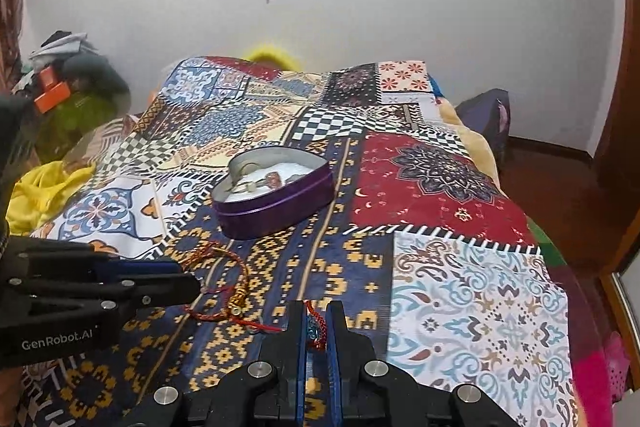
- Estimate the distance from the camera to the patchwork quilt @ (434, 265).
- 17.0 cm
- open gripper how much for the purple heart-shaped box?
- 9.7 cm
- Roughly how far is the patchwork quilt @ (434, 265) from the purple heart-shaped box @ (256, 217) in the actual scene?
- 12.8 cm
